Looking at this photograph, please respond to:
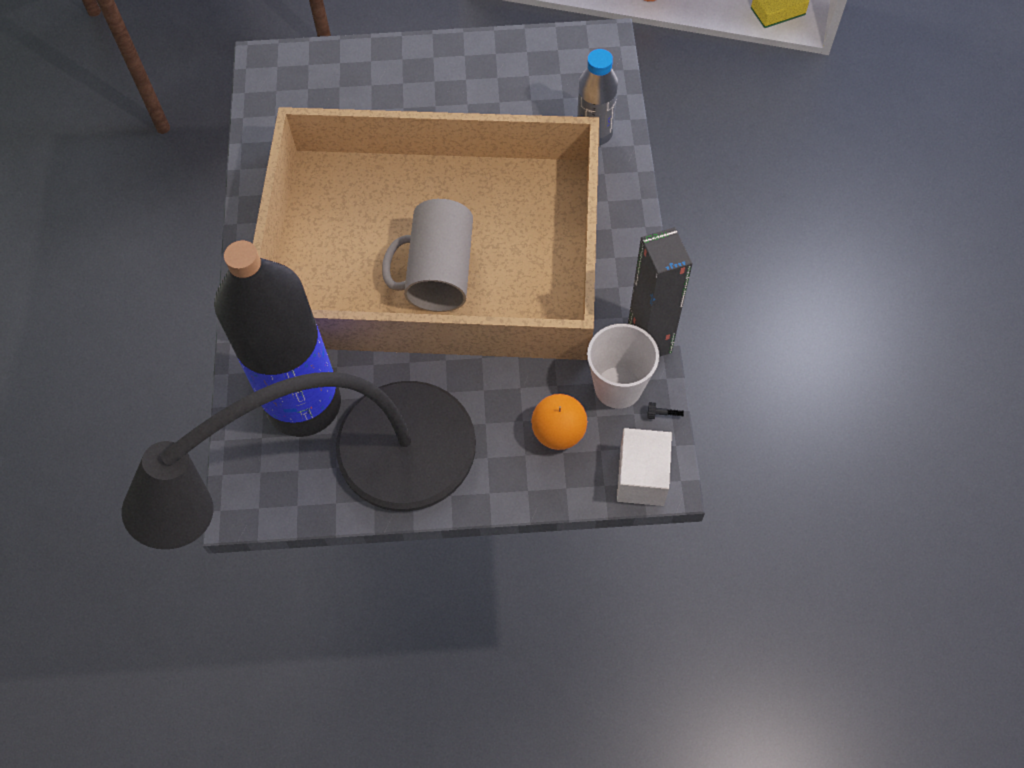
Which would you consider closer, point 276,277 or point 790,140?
point 276,277

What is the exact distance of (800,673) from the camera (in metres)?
1.780

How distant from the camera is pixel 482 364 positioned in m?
1.316

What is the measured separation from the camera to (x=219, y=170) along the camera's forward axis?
224.6 cm

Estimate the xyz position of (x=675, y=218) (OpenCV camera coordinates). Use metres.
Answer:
(0.318, -0.322, 2.175)

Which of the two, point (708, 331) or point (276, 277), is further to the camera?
point (708, 331)

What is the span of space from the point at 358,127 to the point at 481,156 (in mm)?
161

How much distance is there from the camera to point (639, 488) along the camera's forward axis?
1.194m

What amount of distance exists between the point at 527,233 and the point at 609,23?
0.369m

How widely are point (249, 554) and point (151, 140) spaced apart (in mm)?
928

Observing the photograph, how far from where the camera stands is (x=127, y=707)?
5.820 feet

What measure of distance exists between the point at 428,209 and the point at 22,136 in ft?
4.452

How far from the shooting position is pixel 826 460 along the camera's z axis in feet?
6.374

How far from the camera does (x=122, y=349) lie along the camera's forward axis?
2.066 meters

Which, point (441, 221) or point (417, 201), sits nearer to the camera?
point (441, 221)

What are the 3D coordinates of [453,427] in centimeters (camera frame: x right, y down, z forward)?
(-6.6, 4.9, 126.1)

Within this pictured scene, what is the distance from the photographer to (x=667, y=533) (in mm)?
1888

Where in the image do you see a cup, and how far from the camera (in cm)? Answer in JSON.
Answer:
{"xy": [621, 363], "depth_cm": 130.0}
